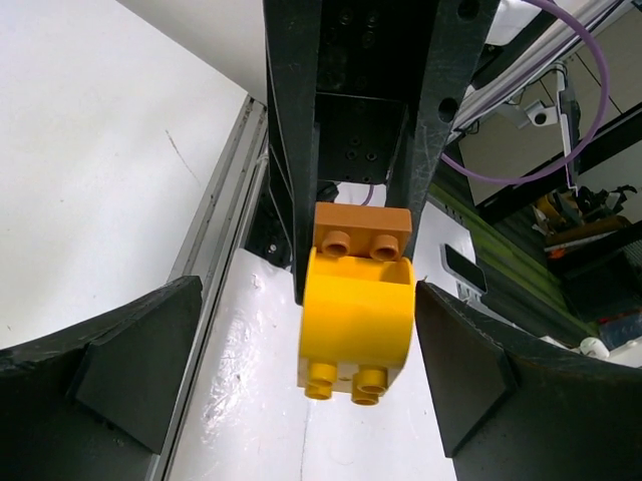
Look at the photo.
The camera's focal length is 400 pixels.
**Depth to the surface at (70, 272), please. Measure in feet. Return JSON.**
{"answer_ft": 1.3}

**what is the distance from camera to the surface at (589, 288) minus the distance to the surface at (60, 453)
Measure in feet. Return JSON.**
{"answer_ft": 12.6}

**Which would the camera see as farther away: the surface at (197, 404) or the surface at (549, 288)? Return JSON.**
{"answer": "surface at (549, 288)"}

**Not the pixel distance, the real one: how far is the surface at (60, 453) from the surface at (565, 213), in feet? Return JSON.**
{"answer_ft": 17.2}

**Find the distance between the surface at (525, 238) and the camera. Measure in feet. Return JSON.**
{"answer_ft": 13.6}

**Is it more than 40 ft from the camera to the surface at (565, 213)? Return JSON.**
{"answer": false}

